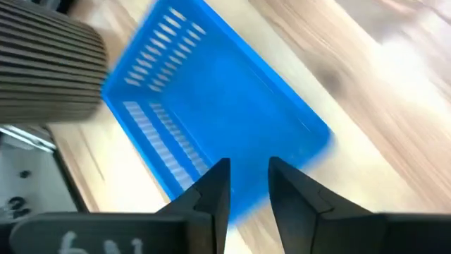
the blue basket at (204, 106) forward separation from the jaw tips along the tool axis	10.6 cm
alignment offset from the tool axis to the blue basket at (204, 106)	left 3.1 cm; up 0.1 cm
